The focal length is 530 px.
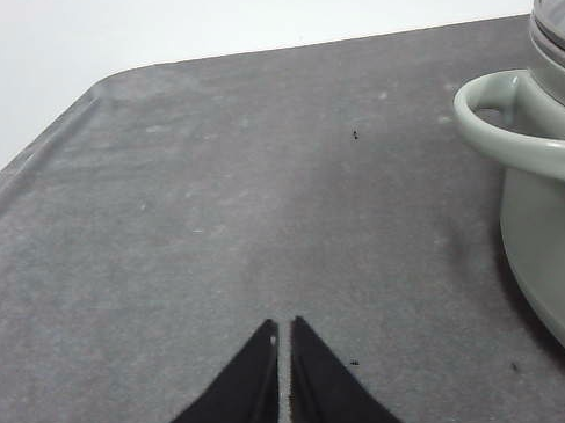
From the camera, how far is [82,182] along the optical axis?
1.575 ft

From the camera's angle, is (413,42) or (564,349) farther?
(413,42)

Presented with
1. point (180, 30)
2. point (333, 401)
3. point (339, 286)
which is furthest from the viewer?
point (180, 30)

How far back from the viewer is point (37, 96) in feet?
2.586

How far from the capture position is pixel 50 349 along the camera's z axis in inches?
12.13

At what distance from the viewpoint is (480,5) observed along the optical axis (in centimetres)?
67.3

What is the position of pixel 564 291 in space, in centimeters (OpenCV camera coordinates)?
(11.3, 3.2, 21.2)

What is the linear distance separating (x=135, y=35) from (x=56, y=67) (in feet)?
0.436

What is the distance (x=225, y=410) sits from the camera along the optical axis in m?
0.084

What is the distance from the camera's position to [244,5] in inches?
27.20

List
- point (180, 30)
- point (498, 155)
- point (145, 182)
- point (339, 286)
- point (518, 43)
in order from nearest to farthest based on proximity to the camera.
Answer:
point (498, 155) → point (339, 286) → point (145, 182) → point (518, 43) → point (180, 30)

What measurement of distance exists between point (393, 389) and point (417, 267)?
0.291ft

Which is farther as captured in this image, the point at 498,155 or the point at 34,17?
the point at 34,17

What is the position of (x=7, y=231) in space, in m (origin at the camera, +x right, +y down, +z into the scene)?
(-0.221, 0.016, 0.428)

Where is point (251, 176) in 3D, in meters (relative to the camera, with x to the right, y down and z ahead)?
(-0.026, -0.029, 0.441)

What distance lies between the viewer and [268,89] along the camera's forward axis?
0.606 m

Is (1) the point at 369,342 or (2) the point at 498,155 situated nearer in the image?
(2) the point at 498,155

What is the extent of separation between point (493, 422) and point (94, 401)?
19.2cm

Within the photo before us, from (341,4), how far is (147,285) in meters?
0.493

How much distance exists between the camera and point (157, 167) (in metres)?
0.484

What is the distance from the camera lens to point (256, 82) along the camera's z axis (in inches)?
25.05

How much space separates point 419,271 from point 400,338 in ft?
0.173

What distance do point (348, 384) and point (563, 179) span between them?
11.9 centimetres
